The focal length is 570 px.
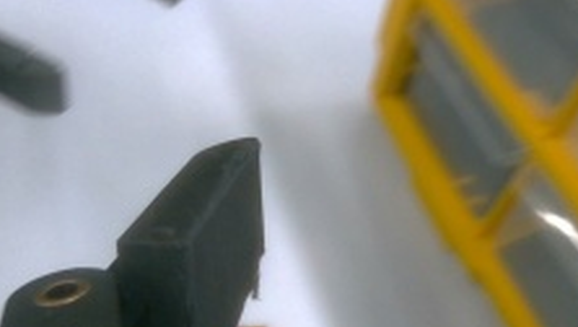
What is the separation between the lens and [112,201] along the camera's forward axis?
0.350m

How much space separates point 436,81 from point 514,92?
7.8 centimetres

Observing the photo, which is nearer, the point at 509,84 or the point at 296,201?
the point at 509,84

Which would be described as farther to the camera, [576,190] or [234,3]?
[234,3]

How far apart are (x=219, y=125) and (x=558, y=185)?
0.738 feet

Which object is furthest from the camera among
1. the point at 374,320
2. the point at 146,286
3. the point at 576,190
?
the point at 374,320

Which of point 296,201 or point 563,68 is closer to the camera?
point 563,68

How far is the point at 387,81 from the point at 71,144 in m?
0.204

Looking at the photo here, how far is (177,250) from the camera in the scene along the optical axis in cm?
7.0

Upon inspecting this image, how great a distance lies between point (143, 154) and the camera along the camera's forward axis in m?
0.371

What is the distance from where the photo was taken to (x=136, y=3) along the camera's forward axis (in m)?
0.453

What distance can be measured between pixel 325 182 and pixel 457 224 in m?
0.090

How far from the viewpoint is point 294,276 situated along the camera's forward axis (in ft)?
1.082

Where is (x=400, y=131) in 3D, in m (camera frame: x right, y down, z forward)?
(0.076, -0.022, 0.375)

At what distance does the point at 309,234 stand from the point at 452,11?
0.156m

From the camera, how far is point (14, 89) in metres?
0.205

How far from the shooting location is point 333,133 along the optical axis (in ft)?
1.298

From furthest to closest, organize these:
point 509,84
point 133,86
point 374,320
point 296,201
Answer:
point 133,86
point 296,201
point 374,320
point 509,84

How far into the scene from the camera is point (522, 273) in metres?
0.302

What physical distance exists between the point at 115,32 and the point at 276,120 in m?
0.139

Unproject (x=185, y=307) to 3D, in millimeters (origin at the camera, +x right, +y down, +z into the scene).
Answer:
(-12, 17, 72)

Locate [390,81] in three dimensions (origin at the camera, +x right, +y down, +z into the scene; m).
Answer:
(0.070, -0.056, 0.378)

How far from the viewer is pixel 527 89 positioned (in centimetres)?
26.2
